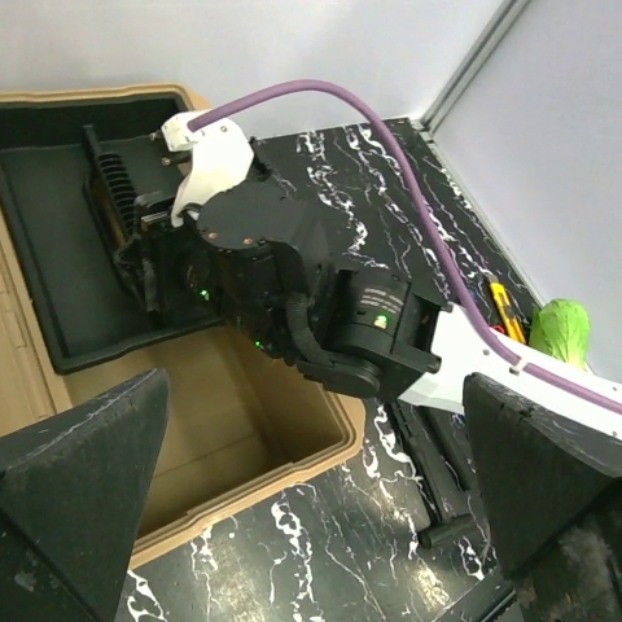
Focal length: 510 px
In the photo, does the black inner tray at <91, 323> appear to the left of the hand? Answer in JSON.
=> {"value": true}
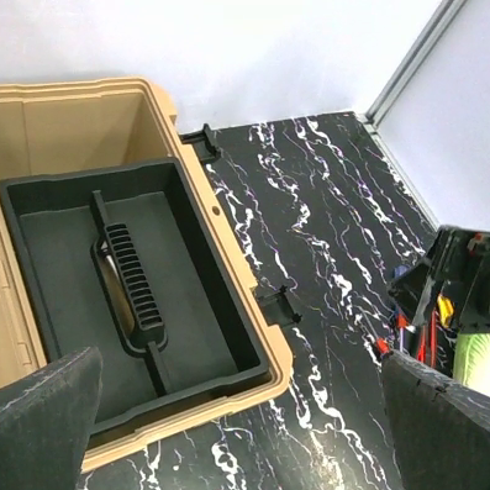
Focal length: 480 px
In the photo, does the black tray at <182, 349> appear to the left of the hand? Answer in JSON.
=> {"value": true}
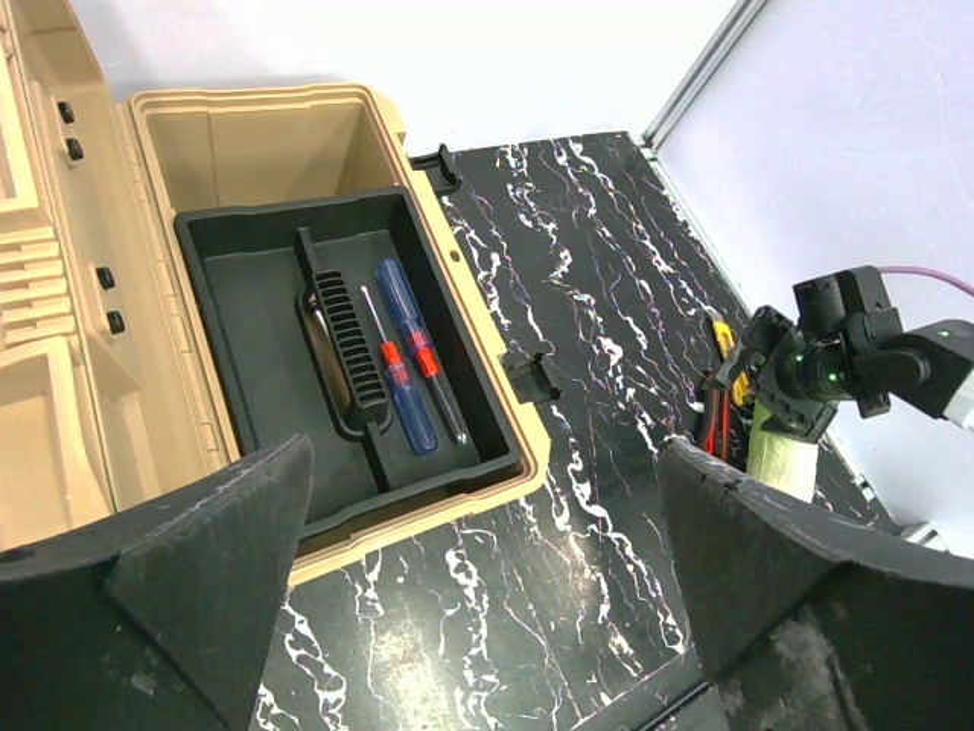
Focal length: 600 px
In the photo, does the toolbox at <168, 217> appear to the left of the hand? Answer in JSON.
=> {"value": true}
